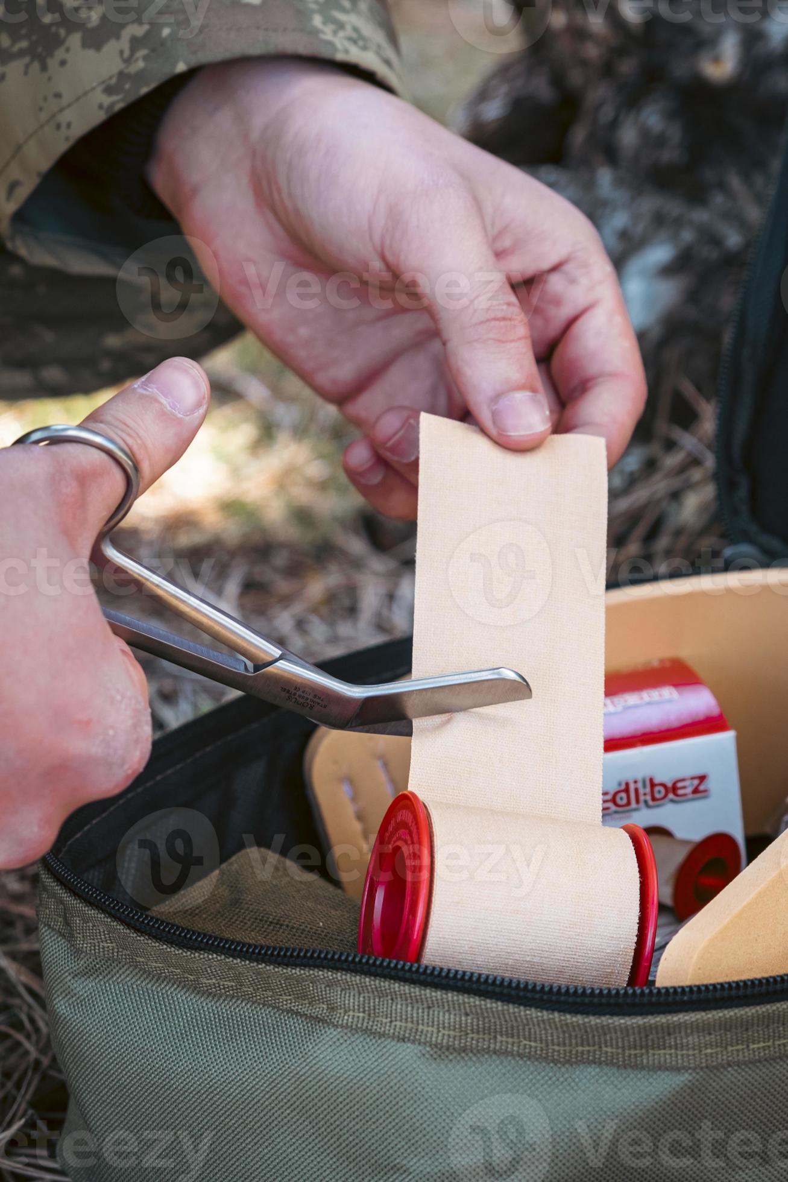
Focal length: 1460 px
The camera sees the spot at pixel (576, 748) at a depth of 34.7cm.
Depth comparison of the stainless steel scissors located at (267, 656) and the red and white box located at (669, 754): the farther is the red and white box.
Measured point to point, the adhesive tape roll located at (510, 760) and the red and white box located at (669, 754) are 6.0cm apart.
The camera's distance to the spot at pixel (265, 810) comes out to 39.7cm.
